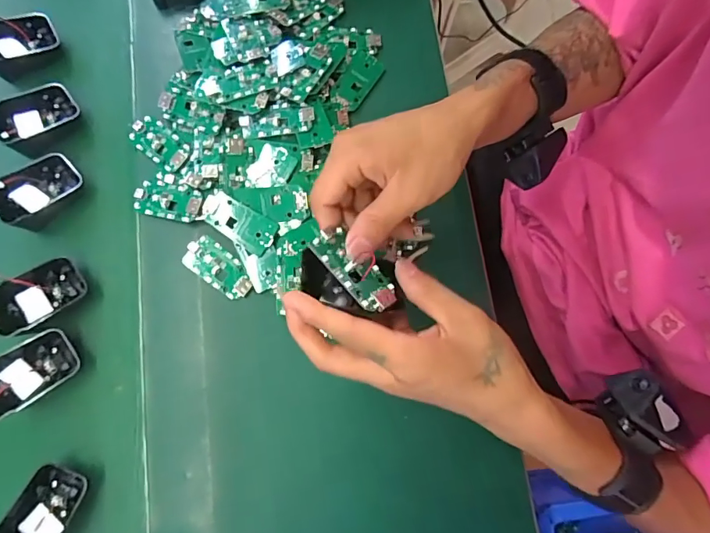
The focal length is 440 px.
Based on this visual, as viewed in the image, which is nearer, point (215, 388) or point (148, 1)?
point (215, 388)

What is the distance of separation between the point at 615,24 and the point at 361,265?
272mm

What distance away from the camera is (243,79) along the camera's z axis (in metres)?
0.38

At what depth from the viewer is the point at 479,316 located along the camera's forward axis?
0.27 metres

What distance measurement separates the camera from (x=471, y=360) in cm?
26.0

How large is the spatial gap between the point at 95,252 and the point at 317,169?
216mm

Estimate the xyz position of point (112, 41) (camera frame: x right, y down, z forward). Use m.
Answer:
(-0.257, -0.238, 0.448)

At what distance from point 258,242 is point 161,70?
0.20 metres

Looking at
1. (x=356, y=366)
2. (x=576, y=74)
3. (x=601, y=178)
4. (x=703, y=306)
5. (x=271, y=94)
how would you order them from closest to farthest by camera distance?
(x=356, y=366) → (x=703, y=306) → (x=576, y=74) → (x=271, y=94) → (x=601, y=178)

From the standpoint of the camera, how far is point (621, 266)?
0.42m

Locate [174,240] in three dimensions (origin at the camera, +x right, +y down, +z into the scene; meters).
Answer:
(-0.157, -0.023, 0.375)

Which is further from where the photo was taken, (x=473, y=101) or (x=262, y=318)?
(x=262, y=318)

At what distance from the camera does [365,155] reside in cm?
27.2

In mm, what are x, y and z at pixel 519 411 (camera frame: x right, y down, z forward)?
(97, 86, 272)

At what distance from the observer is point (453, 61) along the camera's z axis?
1.07m

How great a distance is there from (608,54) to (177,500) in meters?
0.49

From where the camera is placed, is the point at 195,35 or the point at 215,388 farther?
the point at 195,35

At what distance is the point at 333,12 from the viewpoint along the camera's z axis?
42.6 centimetres

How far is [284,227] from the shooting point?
14.97 inches

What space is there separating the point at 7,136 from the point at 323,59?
281 millimetres

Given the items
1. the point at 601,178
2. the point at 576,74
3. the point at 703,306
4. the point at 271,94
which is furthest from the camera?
the point at 601,178

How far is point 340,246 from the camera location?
290 millimetres

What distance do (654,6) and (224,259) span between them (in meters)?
0.37
